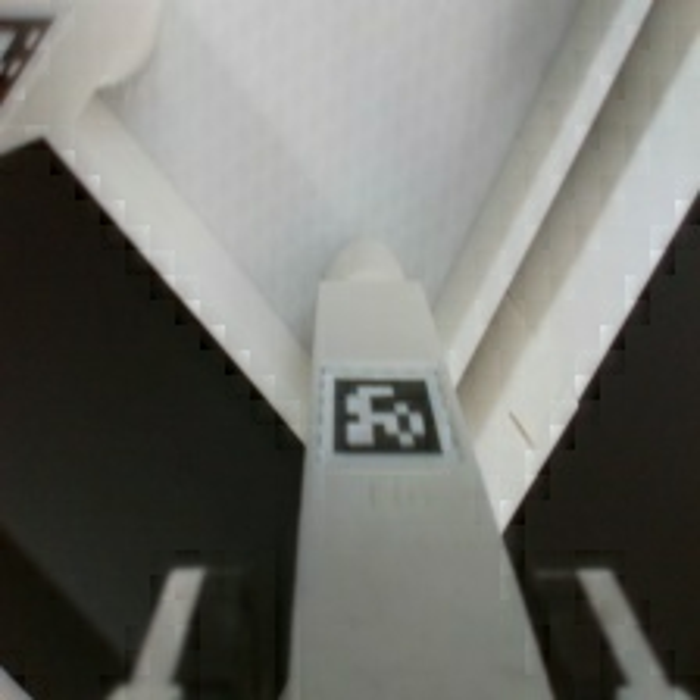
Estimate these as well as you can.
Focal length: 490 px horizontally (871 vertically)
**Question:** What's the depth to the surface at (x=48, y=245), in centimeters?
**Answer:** 17.4 centimeters.

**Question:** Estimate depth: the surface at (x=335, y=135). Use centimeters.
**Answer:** 16.8 centimeters.

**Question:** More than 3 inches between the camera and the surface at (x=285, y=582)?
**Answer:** Yes.

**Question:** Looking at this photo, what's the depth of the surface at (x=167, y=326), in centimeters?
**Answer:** 18.1 centimeters.

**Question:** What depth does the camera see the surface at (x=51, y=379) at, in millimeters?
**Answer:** 183 millimeters.

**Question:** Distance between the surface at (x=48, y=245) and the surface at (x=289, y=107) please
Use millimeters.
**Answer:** 89 millimeters.

